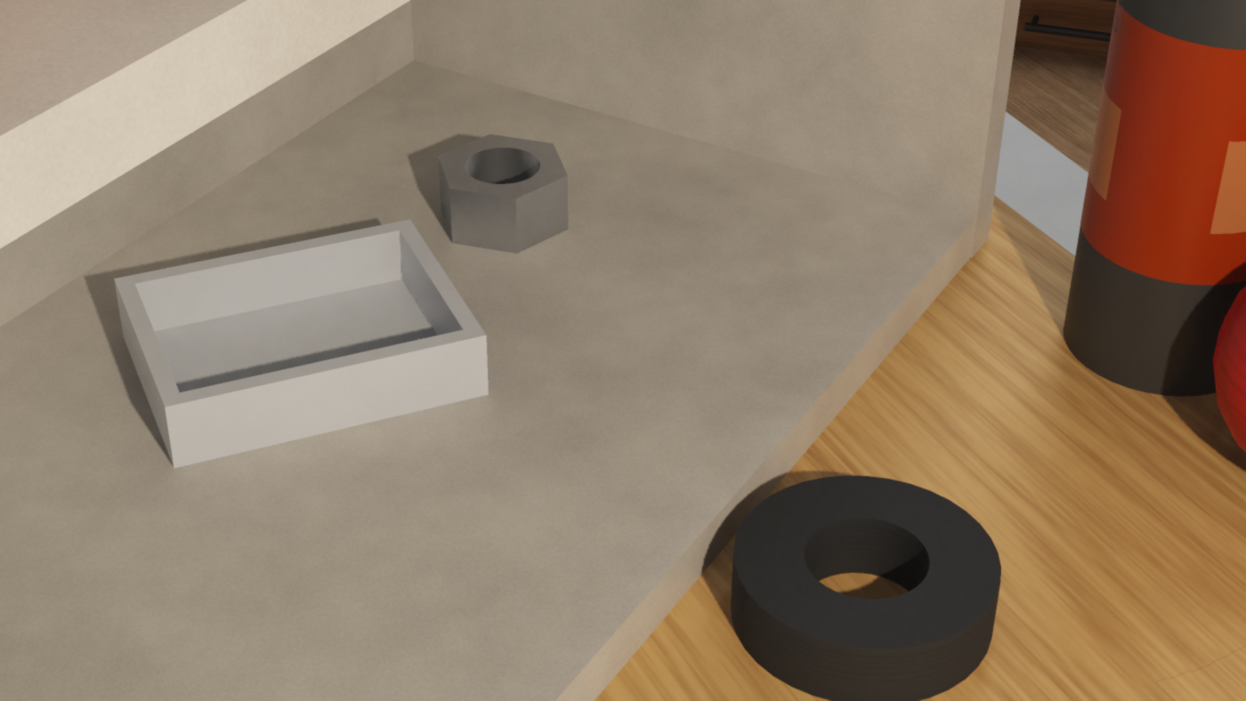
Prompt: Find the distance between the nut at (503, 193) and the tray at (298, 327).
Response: 8.0 cm

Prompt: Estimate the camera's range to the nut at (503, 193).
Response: 62.1 cm

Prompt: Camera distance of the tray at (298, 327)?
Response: 58.8 cm

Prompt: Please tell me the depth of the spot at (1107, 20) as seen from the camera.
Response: 248.7 cm

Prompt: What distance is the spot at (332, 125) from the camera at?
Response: 70.1 cm

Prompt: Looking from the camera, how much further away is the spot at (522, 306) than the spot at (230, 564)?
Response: 10.2 cm

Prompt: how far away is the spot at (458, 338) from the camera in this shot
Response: 55.2 cm

